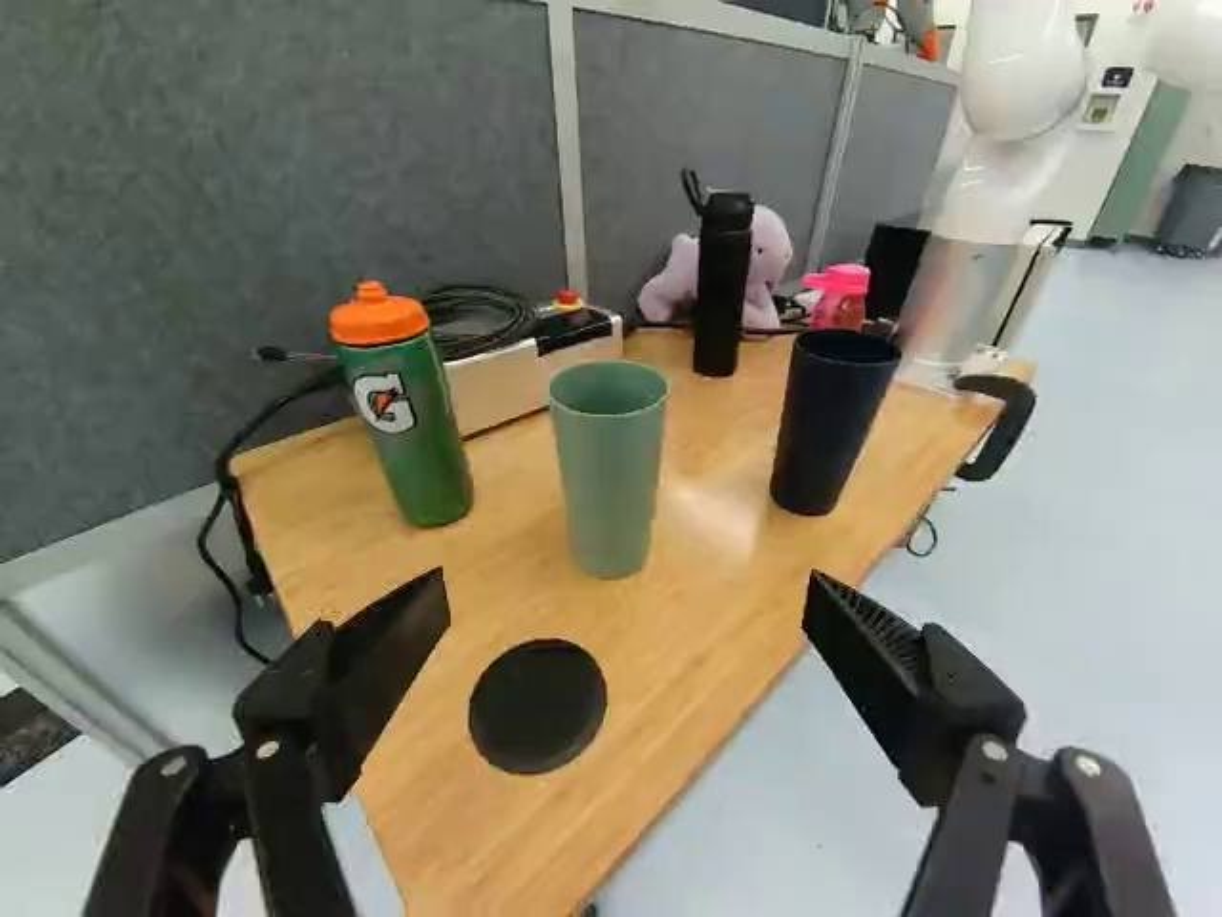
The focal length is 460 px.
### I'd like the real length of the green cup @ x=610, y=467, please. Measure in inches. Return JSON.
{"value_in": 7.1}

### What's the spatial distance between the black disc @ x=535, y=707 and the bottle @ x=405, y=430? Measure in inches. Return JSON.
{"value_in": 9.4}

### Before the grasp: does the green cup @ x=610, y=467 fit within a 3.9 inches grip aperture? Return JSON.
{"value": true}

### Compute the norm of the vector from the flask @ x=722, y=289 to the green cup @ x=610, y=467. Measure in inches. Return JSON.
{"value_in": 17.5}

